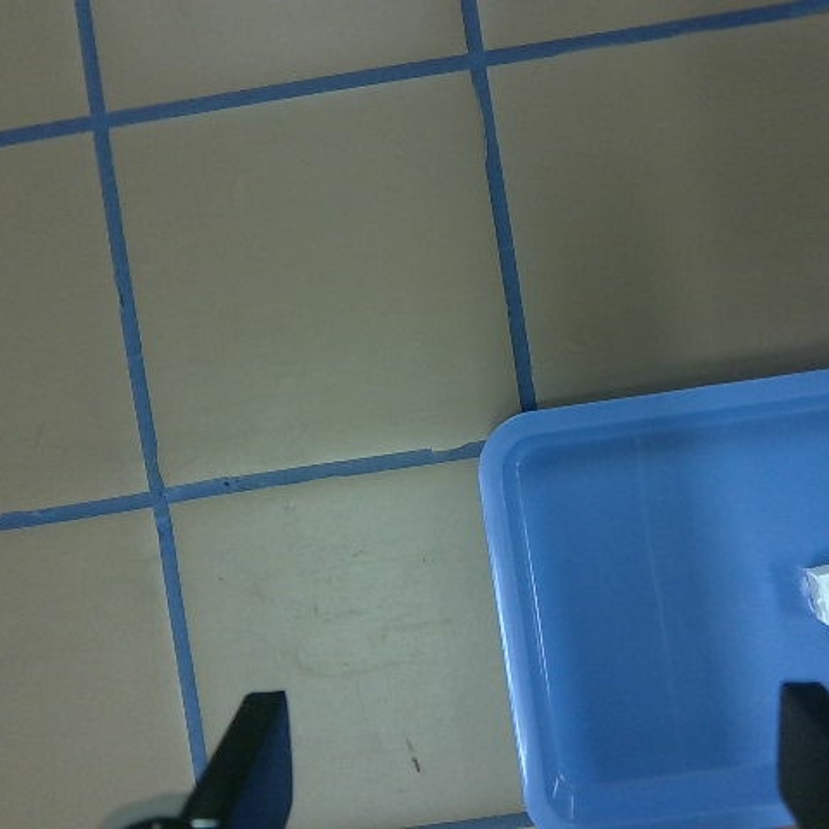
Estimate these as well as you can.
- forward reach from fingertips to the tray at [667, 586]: 33.1 centimetres
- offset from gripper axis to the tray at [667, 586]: 11.0 centimetres to the right / 8.5 centimetres down
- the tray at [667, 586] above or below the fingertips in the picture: above
